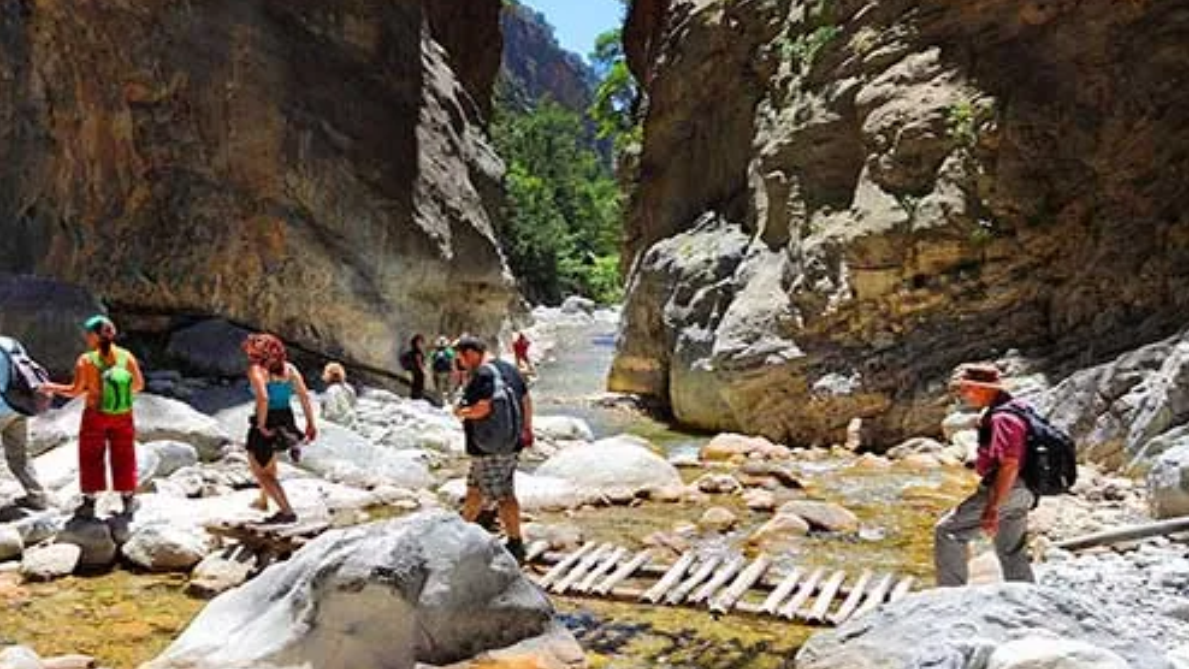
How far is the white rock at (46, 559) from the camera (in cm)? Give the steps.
Opposite edges: (20, 563), (80, 558)
Physical span ≈ 40.7 cm
Span in pixels = √((80 − 20)² + (563 − 558)²) = 60 px
Focal length ≈ 1150 px
Distance from the camera = focal length × physical span / span in pixels = 1150 × 40.7 / 60 = 780.1 cm
